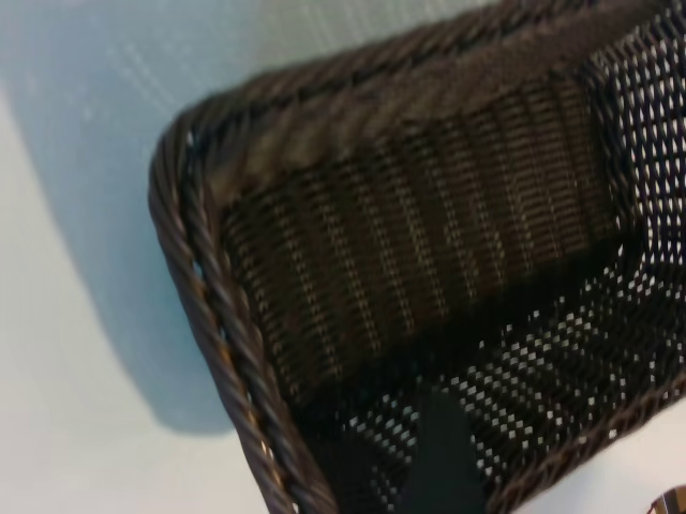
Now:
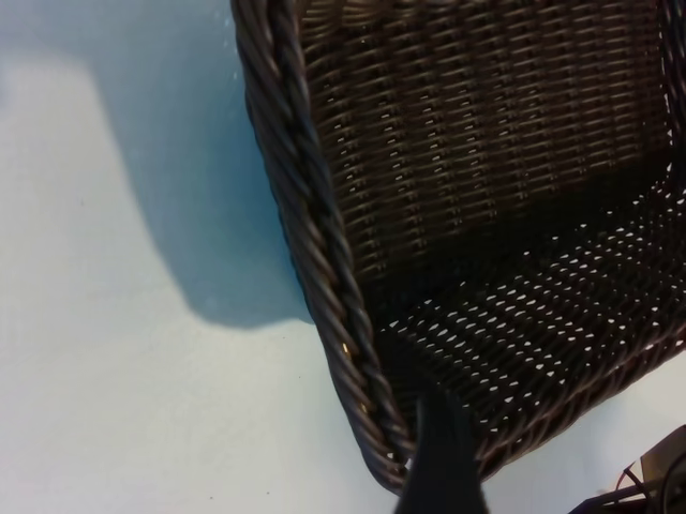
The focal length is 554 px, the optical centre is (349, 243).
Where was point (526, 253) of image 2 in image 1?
[481, 343]
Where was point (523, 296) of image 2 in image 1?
[472, 390]
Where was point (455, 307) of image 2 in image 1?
[409, 402]
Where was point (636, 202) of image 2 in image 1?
[588, 288]
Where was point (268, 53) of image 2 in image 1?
[181, 239]
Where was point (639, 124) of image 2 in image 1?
[583, 217]
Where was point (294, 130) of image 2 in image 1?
[212, 297]
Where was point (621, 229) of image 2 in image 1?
[571, 317]
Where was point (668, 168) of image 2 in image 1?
[619, 252]
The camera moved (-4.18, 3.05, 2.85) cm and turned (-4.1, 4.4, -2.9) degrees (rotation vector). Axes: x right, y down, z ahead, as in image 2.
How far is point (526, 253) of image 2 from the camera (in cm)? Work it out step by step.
In image 1: (481, 343)
Lens distortion: small
With the camera's turn undone = (481, 343) rotated by (4.1, -4.4, 2.9) degrees = (432, 307)
Parallax in x = 432 − 526 = -94 px
Pixels from centre = 432 − 349 = 83 px
Depth = (focal length × move right − pixels from centre × move ahead) ÷ parallax = (554 × (-4.18) − 83 × 2.85) ÷ (-94) = (-2315.72 − 236.55) ÷ (-94) = -2552.27 ÷ (-94) = 27.2 cm
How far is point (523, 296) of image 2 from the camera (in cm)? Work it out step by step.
In image 1: (472, 390)
Lens distortion: small
With the camera's turn undone = (472, 390) rotated by (4.1, -4.4, 2.9) degrees = (420, 351)
Parallax in x = 420 − 523 = -103 px
Pixels from centre = 420 − 349 = 71 px
Depth = (focal length × move right − pixels from centre × move ahead) ÷ parallax = (554 × (-4.18) − 71 × 2.85) ÷ (-103) = (-2315.72 − 202.35) ÷ (-103) = -2518.07 ÷ (-103) = 24.4 cm
